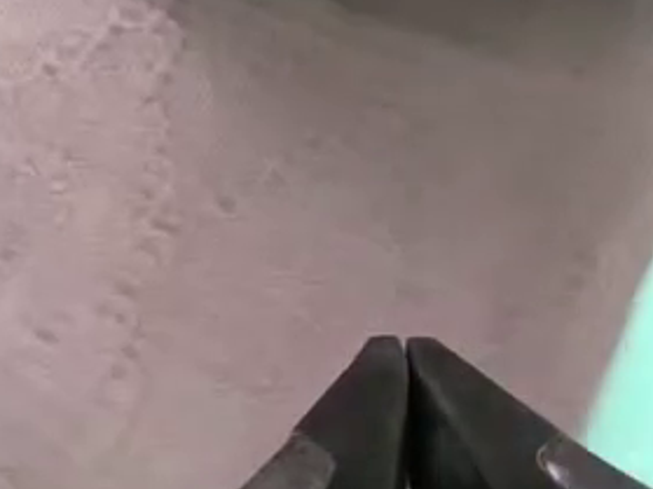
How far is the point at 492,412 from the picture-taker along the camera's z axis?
7.9 centimetres

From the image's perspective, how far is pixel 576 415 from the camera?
0.533 ft

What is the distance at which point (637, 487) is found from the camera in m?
0.064

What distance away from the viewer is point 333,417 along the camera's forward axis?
0.079 metres

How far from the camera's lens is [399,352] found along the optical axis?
0.100 meters

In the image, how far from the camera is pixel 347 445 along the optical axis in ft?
0.235

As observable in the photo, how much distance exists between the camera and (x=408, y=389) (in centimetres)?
8.8
